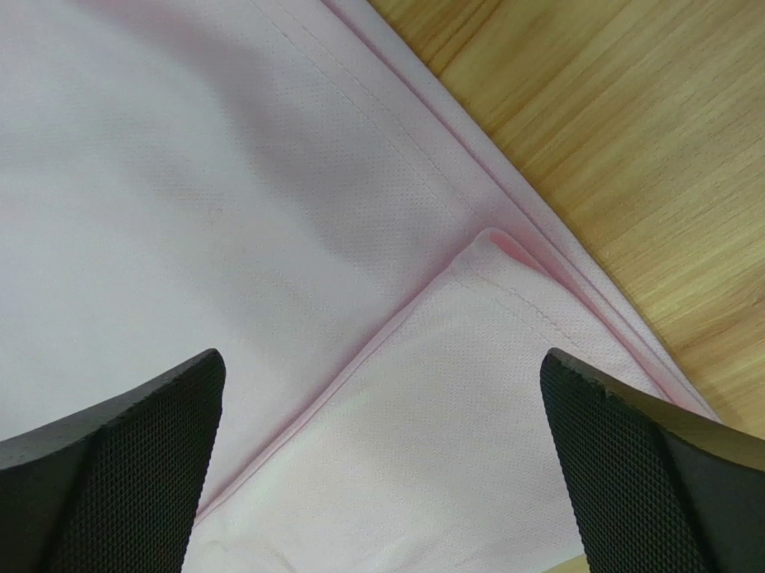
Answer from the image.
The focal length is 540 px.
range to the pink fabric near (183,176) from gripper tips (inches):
4.4
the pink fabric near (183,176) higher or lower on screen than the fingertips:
higher
